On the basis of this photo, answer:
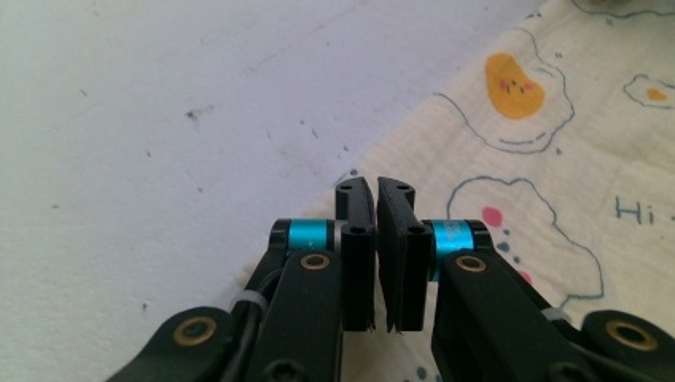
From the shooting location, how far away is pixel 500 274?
6.6cm

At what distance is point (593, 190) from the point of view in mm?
145

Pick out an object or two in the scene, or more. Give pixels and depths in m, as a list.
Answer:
- cloth (559, 120): 0.167 m

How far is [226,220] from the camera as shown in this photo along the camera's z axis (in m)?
0.133

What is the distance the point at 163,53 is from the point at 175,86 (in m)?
0.030

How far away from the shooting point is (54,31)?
0.641 ft

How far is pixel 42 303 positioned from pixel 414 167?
139 mm

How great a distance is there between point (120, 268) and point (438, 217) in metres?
0.113

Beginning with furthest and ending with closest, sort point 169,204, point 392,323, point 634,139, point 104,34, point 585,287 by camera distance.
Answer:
1. point 104,34
2. point 634,139
3. point 169,204
4. point 585,287
5. point 392,323

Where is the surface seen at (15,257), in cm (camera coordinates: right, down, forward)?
(-11.4, 2.3, 12.1)

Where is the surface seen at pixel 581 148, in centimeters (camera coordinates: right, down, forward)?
(11.2, -1.9, 15.7)

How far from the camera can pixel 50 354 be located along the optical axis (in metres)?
0.105

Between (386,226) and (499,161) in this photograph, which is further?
(499,161)

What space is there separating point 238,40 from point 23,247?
0.141 meters

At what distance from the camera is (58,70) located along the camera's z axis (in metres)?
0.177

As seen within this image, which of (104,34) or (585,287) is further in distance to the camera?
(104,34)

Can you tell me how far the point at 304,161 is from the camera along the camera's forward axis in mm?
150

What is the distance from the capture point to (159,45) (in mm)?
192
